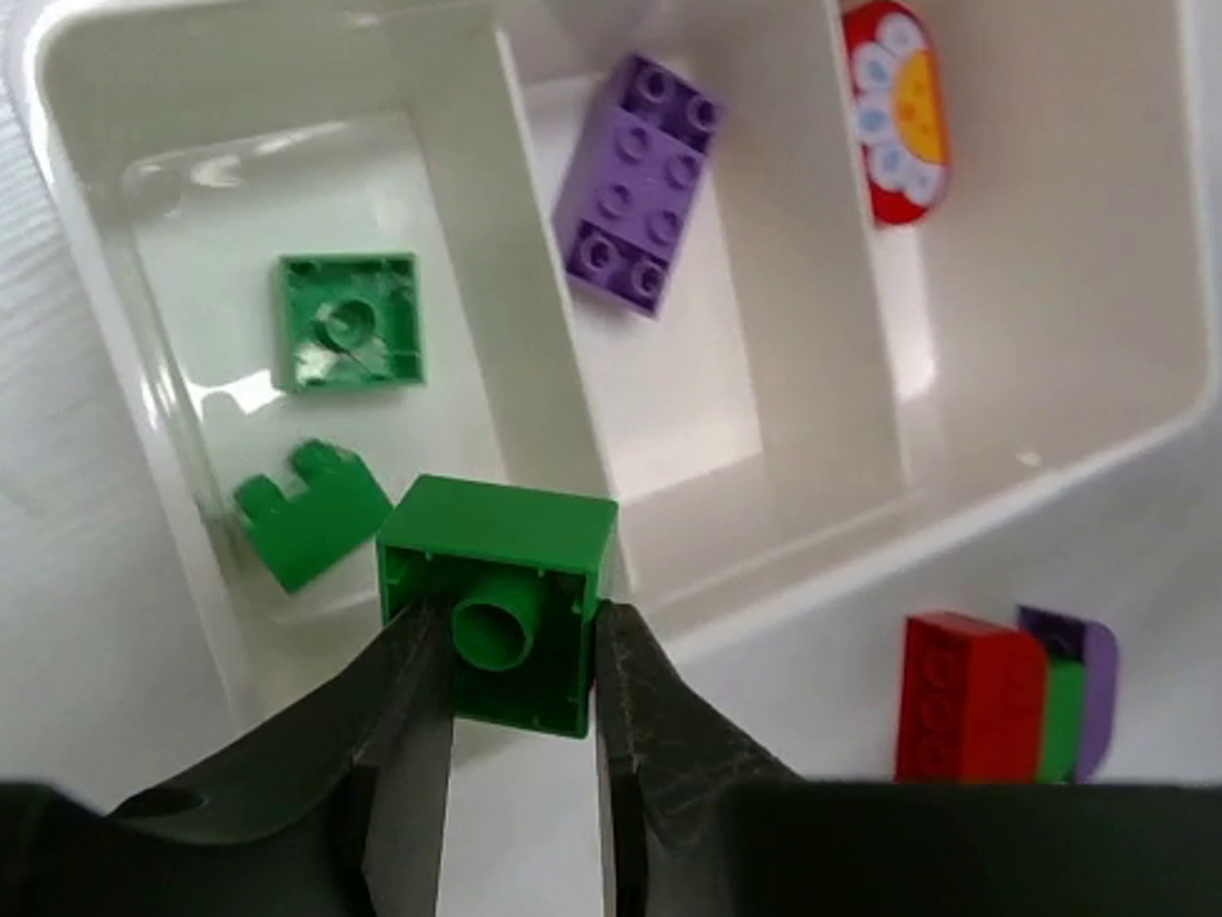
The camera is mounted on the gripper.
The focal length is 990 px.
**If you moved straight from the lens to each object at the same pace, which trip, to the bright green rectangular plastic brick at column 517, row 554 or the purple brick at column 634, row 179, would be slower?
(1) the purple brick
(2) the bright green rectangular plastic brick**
1

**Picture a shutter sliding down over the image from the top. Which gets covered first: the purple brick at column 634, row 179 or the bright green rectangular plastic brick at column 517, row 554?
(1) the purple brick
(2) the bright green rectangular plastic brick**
1

